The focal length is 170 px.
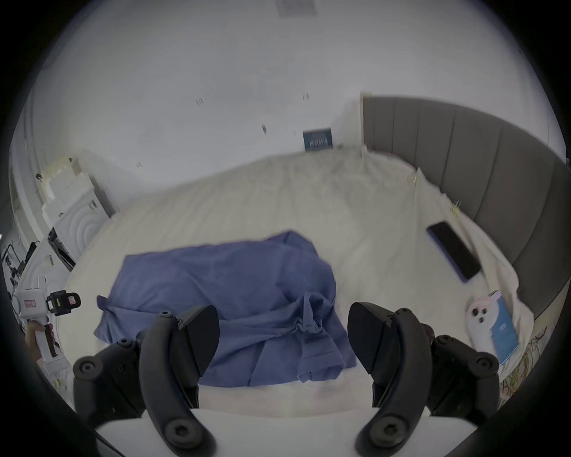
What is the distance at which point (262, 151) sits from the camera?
3.171 feet

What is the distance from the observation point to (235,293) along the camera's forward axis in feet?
0.927

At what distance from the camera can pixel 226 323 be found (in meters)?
0.236

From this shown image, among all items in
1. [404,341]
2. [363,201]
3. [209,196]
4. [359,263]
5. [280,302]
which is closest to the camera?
[404,341]

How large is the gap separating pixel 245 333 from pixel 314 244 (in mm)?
220

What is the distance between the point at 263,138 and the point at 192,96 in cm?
53.4

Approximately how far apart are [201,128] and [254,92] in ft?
1.259

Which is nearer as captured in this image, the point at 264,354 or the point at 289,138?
the point at 264,354

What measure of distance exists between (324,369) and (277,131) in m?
1.062

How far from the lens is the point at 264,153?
3.203 ft

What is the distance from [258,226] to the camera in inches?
17.22

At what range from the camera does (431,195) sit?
358mm

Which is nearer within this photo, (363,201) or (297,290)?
(297,290)

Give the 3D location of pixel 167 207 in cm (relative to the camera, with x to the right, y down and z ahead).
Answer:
(-57.0, -10.2, 68.5)

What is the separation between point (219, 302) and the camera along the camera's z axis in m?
0.274

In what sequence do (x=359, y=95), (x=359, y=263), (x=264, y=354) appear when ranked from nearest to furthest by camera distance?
(x=264, y=354) < (x=359, y=263) < (x=359, y=95)

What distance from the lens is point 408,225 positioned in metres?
0.325

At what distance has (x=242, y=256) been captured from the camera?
0.334 m

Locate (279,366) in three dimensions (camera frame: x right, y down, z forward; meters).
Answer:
(-0.009, 0.193, 0.185)

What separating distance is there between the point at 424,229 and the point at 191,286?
54.2 centimetres

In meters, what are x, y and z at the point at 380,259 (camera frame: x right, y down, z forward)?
(0.181, 0.059, 0.287)

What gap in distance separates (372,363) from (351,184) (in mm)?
529

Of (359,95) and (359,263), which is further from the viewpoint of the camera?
(359,95)
